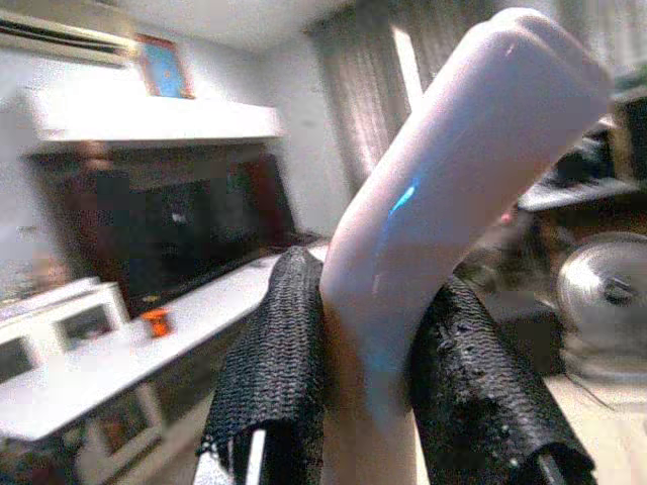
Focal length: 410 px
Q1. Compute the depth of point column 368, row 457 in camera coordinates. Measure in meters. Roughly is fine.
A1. 0.08 m

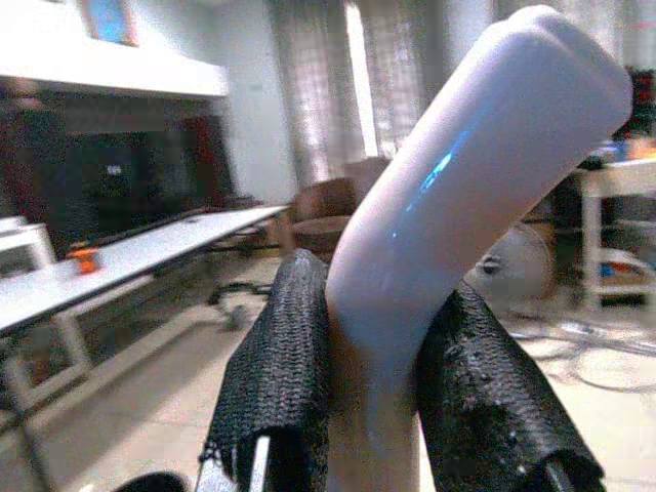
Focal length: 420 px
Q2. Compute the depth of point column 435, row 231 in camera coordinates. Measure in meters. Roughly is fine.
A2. 0.07 m

